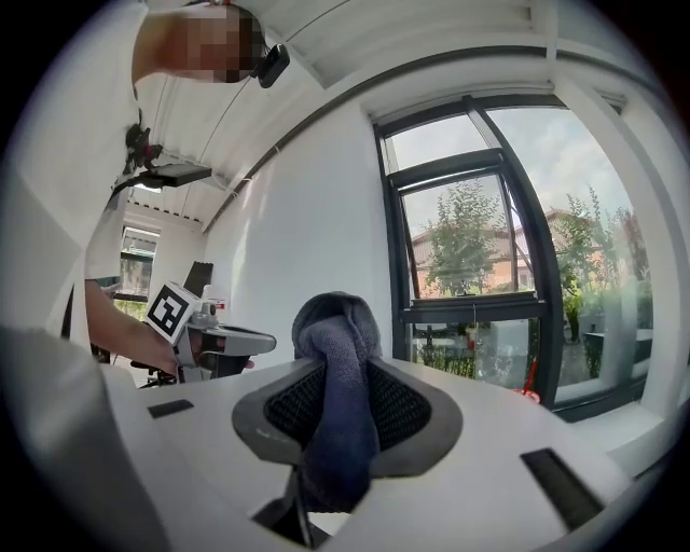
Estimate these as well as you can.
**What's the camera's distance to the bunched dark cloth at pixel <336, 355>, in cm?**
About 9.8 centimetres.

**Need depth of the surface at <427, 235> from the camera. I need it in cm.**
About 87.2 centimetres.

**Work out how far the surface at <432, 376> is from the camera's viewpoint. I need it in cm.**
About 6.9 centimetres.

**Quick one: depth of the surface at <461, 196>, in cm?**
About 77.8 centimetres.

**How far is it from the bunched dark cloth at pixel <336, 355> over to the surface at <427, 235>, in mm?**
About 949 millimetres.

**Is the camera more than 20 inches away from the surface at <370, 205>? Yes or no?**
Yes.

